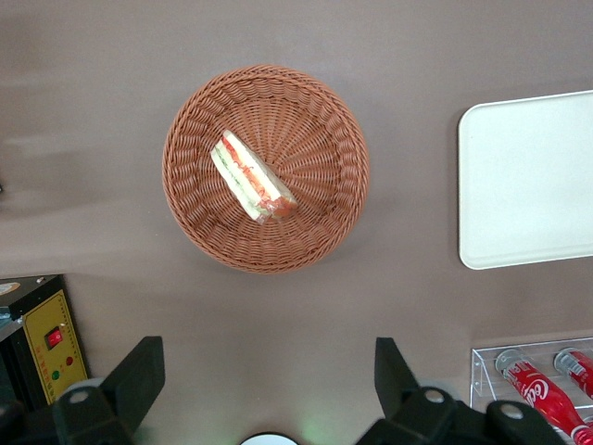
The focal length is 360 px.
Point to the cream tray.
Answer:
(528,181)

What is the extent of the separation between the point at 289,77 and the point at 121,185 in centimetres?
31.1

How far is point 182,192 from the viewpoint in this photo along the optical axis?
0.526m

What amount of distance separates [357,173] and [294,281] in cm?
21.4

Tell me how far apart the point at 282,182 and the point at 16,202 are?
16.75 inches

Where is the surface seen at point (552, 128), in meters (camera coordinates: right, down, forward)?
(0.390, -0.152, 0.549)

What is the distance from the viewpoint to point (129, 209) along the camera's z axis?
573 millimetres

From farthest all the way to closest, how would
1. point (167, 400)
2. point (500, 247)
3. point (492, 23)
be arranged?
point (167, 400)
point (500, 247)
point (492, 23)

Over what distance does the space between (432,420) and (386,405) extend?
0.117ft

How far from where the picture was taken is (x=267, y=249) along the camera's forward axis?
0.565m

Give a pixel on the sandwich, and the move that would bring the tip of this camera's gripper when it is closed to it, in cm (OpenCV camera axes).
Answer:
(252, 177), offset (-4.8, -11.7, 30.0)

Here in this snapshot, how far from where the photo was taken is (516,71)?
528mm

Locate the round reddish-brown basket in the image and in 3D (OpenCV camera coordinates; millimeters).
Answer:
[319,227], at (31, 0, 560)

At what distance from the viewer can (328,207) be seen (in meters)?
0.559

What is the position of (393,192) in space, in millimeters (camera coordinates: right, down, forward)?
(150, -56, 572)

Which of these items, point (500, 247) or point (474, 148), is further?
point (500, 247)

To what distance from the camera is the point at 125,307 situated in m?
0.617

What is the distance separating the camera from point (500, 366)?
0.632 m

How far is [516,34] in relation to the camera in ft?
1.692

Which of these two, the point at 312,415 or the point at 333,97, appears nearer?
the point at 333,97

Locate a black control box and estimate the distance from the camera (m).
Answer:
(41, 338), 0.529 m
